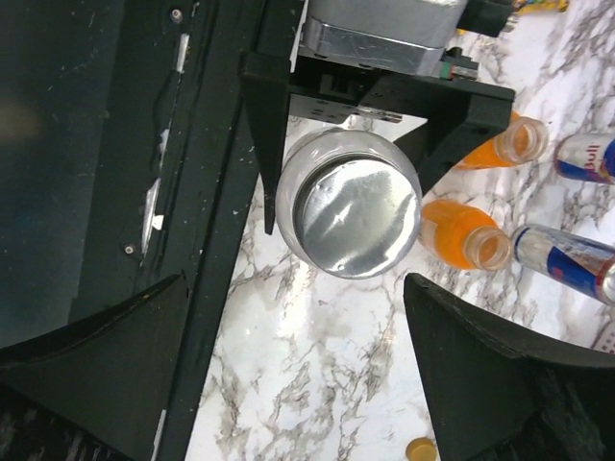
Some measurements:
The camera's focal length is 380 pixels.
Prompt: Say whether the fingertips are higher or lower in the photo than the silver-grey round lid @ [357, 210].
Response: lower

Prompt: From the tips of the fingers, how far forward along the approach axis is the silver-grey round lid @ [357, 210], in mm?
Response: 29

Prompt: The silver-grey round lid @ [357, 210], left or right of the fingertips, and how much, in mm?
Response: right by 26

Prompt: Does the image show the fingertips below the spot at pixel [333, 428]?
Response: no

